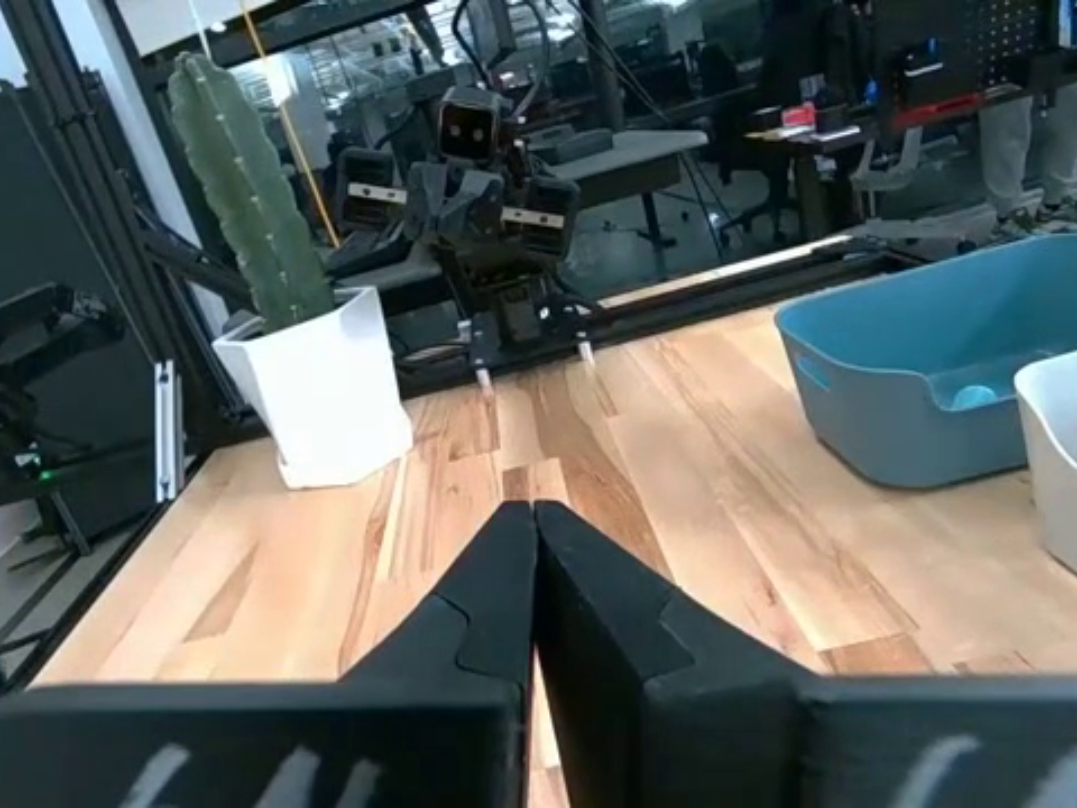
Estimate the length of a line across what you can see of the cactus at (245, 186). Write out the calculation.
True size ≈ 6.3 cm
Endpoints: (210, 203), (281, 171)
Apparent size = √((281 − 210)² + (203 − 171)²) = 78 px
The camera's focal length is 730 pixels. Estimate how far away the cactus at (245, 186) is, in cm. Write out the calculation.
Depth = focal length × true size ÷ apparent size = 730 × 6.3 ÷ 78 = 59.0 cm
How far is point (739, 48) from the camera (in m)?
3.36
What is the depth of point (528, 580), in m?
0.08
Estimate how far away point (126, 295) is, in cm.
72.7
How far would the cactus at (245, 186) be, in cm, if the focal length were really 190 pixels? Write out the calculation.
Depth = focal length × true size ÷ apparent size = 190 × 6.3 ÷ 78 = 15.3 cm
